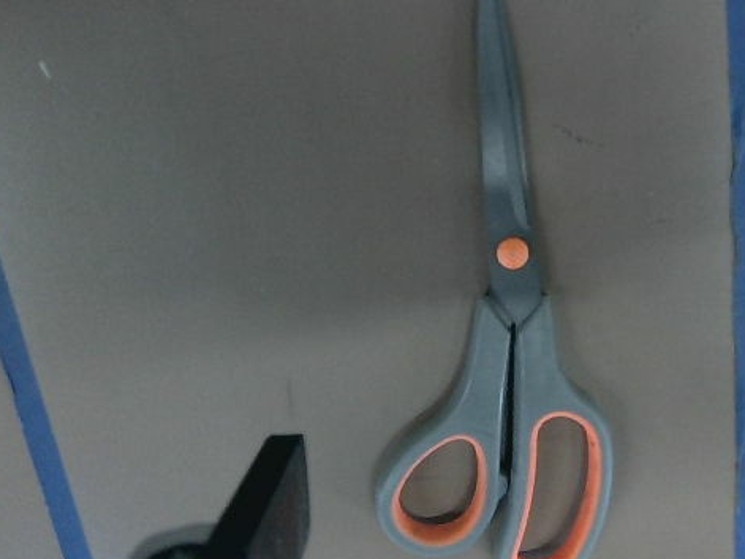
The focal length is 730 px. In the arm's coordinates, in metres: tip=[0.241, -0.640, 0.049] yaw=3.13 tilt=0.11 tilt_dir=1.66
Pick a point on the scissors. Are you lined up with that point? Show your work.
Scissors: pixel (514, 384)
Spot straight below the gripper: (506, 387)
Gap right in the image ≈ 0.002 m
Gap up in the image ≈ 0.000 m
Image right, in the arm's axes = (cos(yaw), sin(yaw)) = (cos(3.13), sin(3.13)) = (-1.000, 0.012)
Image up, in the arm's axes = (-sin(yaw), cos(yaw)) = (-0.012, -1.000)
Move = gap right × image right + gap up × image up = 0.002 × (-1.000, 0.012) + 0.000 × (-0.012, -1.000) = (-0.002, 0.000) m
Goal = tip + move = (0.241, -0.640) + (-0.002, 0.000) = (0.239, -0.640) m
Distance to move = √((-0.002)² + 0.000²) = 0.002 m
Lined up (within 0.02 m)? 0.002 < 0.02, so yes
